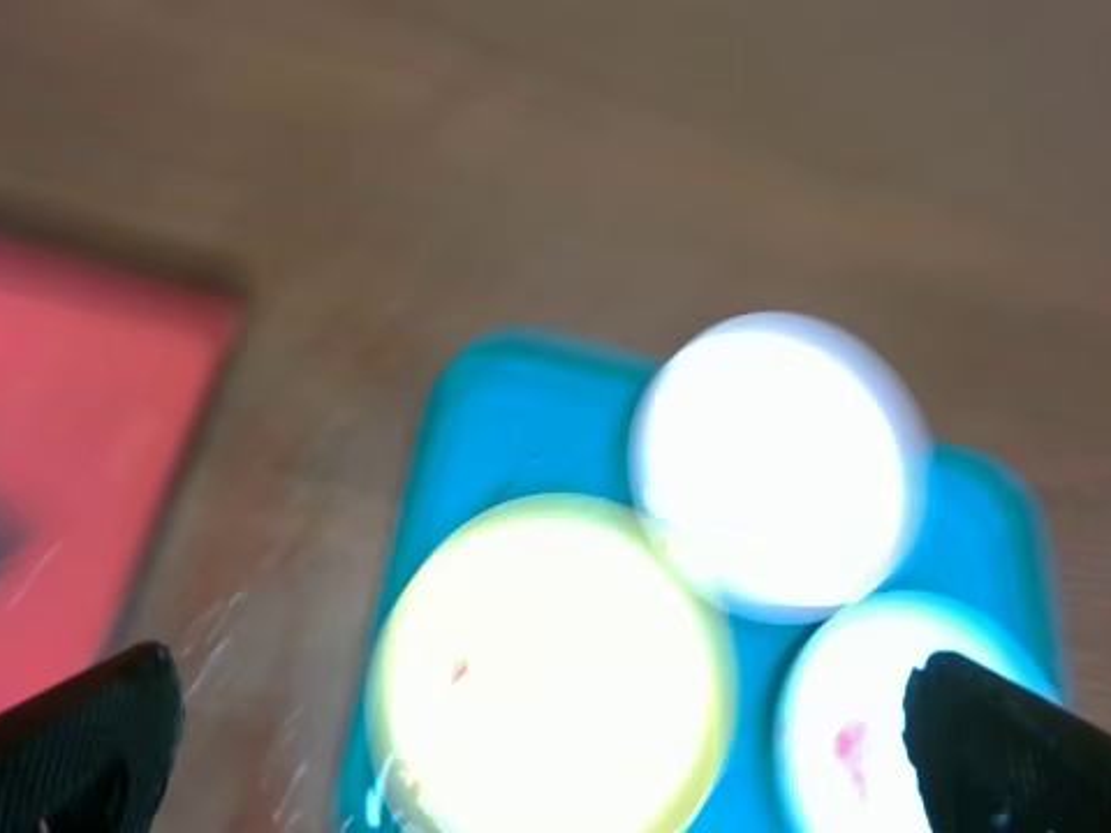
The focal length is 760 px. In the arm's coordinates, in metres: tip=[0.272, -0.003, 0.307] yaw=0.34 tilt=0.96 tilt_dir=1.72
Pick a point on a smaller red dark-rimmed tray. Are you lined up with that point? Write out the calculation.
Smaller red dark-rimmed tray: at (12, 440)
Spot straight below the gripper: (371, 774)
Offset right in the image ≈ -0.200 m
Offset up in the image ≈ 0.151 m
Image right, in the arm's axes = (cos(yaw), sin(yaw)) = (cos(0.34), sin(0.34)) = (0.943, 0.333)
Image up, in the arm's axes = (-sin(yaw), cos(yaw)) = (-0.333, 0.943)
Move = offset right · image right + offset up · image up = -0.200 · (0.943, 0.333) + 0.151 · (-0.333, 0.943) = (-0.239, 0.076) m
Goal = tip + move = (0.272, -0.003) + (-0.239, 0.076) = (0.033, 0.073) m
Length of the move = √((-0.239)² + 0.076²) = 0.251 m
Lined up (within 0.02 m)? 0.251 ≥ 0.02, so no
